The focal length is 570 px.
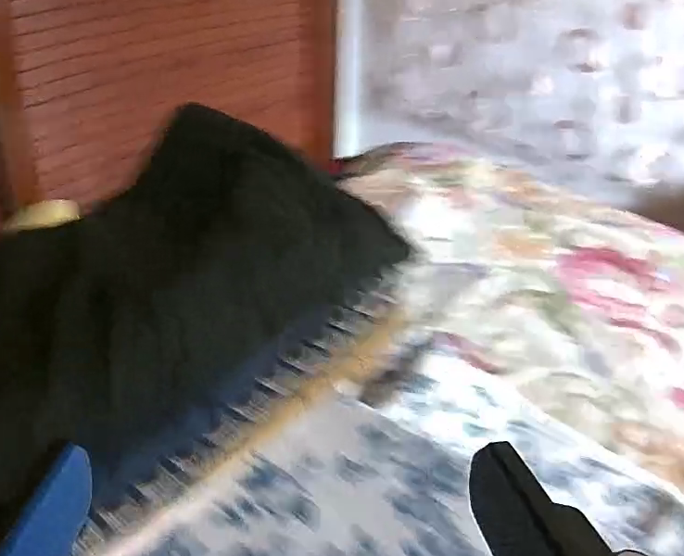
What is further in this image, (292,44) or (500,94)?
(500,94)

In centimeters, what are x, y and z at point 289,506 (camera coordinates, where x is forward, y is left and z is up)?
(30.3, 2.7, -12.5)

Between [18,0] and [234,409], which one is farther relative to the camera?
[18,0]

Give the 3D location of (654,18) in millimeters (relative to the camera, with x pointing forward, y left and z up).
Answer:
(1403, -927, 755)

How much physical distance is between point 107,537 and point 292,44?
1.027 meters

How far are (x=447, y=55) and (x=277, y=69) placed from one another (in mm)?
960

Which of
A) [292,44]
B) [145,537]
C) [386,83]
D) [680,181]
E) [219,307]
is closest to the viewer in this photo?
[145,537]

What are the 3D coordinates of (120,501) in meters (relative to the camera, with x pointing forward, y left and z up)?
(0.292, 0.121, -0.125)

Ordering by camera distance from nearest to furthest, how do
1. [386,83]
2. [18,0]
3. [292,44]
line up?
[18,0] → [292,44] → [386,83]

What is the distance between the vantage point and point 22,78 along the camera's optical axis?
2.155 ft

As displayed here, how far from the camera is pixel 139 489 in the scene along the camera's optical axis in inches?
11.86

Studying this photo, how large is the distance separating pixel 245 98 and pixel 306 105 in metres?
0.198

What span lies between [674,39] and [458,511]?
5.391ft

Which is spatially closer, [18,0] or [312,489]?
[312,489]

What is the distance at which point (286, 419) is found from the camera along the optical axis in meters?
0.359

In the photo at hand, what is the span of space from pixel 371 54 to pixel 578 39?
76.3cm

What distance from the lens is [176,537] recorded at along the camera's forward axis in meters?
0.278

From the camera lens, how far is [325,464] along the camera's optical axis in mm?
329

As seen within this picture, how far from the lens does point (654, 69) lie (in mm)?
1471

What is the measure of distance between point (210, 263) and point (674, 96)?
5.382 feet

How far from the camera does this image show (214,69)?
0.953 metres

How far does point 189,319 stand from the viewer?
32.7cm

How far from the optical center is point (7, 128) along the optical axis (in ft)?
2.182
